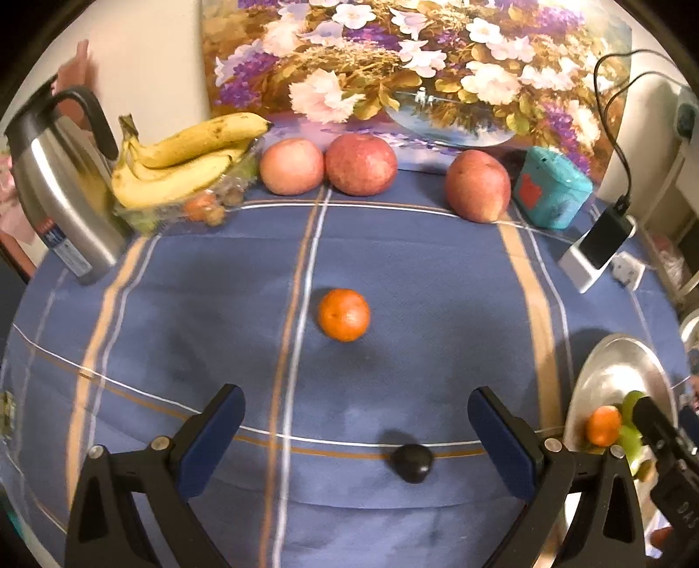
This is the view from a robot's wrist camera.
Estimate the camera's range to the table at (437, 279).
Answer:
Approximately 219 mm
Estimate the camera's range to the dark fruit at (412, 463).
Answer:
Approximately 135 mm
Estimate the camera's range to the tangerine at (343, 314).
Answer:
Approximately 176 mm
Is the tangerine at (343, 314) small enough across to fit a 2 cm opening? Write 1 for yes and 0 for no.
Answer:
0
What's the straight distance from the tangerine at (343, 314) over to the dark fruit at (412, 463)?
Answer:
Approximately 104 mm
